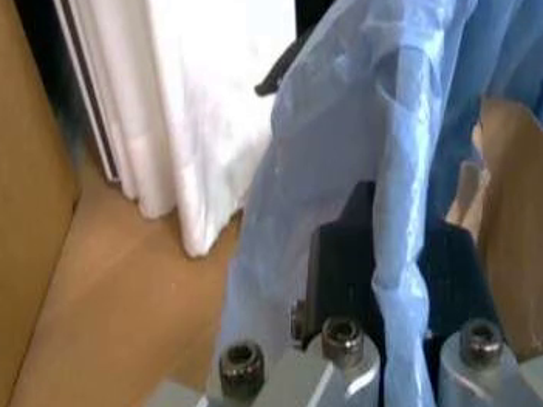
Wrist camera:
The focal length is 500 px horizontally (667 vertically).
camera to pixel <523, 285> distance pls
Reply in plain English.

Estimated at 16.2 cm.

camera to pixel <192, 218> distance pls
Reply in plain English.

Estimated at 58.4 cm.

camera to pixel <333, 201> distance pls
Reply in plain English.

Estimated at 13.6 cm.

